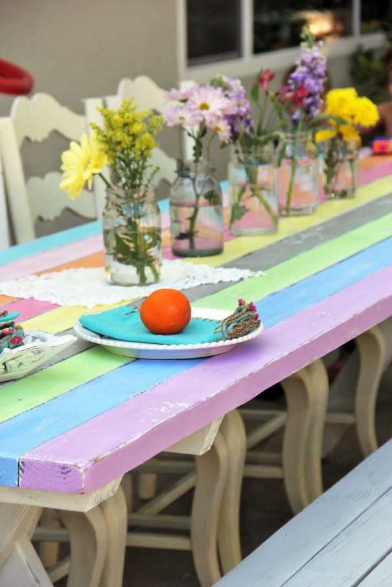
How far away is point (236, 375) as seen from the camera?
6.82 feet

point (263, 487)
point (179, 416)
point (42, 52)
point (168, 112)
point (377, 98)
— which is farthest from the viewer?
point (377, 98)

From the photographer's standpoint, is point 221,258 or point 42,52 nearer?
point 221,258

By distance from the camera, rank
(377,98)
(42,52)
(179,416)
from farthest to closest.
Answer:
1. (377,98)
2. (42,52)
3. (179,416)

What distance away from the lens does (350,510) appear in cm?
234

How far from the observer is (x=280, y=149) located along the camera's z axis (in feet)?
11.9

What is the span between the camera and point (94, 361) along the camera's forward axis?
86.2 inches

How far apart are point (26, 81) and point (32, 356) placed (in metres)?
0.52

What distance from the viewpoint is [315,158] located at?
146 inches

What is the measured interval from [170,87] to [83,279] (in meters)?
4.38

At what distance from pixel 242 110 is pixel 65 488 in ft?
5.68

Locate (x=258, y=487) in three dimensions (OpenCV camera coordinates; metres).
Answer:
(0.18, 0.56, 4.03)

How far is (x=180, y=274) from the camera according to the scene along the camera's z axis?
2.92 metres

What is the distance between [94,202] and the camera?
4.54 m

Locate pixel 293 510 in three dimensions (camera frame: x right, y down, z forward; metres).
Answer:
(0.23, 0.51, 3.27)

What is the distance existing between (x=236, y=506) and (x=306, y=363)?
0.64 metres

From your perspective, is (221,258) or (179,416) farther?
(221,258)

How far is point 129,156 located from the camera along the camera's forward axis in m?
2.70

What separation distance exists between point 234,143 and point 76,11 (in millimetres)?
3164

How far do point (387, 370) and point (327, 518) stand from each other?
113 inches

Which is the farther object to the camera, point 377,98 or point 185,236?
point 377,98

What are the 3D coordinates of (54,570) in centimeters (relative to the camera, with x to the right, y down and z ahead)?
(-31, 60, 305)

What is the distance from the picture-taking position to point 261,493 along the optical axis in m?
3.97
